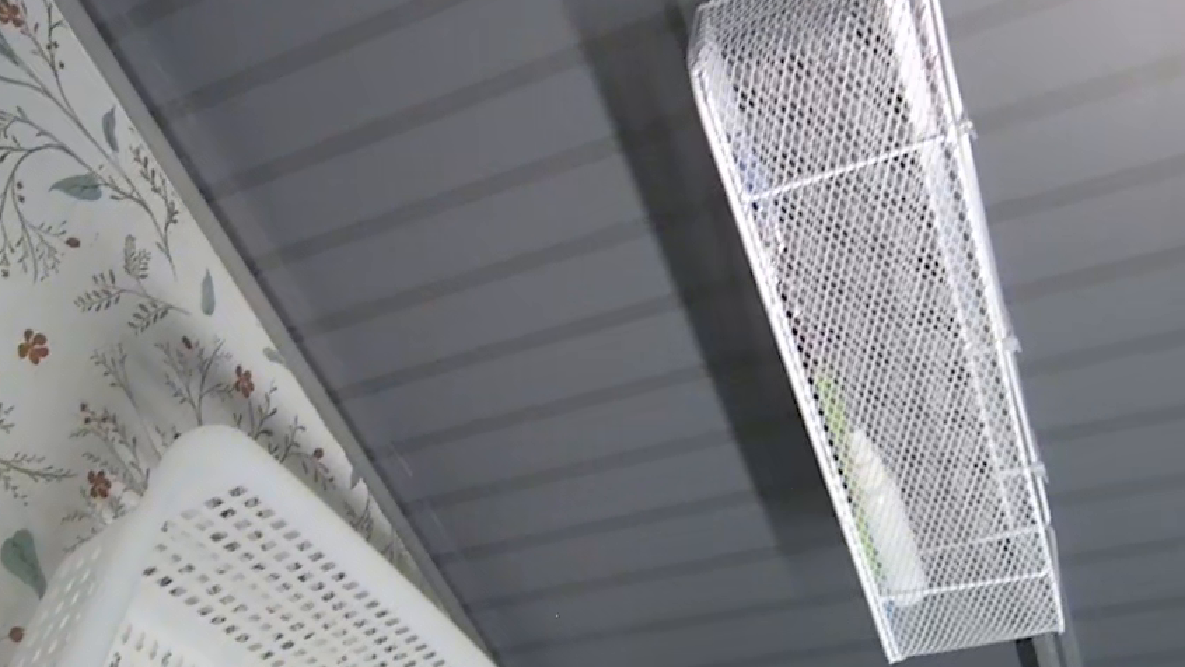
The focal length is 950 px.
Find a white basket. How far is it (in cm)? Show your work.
Location: (824, 80)
Opposite edges: (773, 322), (994, 276)
Apparent size = √((994 − 773)² + (322 − 276)²) = 226 px
True size ≈ 10.9 cm
Distance = focal length × true size / apparent size = 950 × 10.9 / 226 = 45.8 cm
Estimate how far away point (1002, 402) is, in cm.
50.6
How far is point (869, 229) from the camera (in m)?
0.447
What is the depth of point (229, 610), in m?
0.527
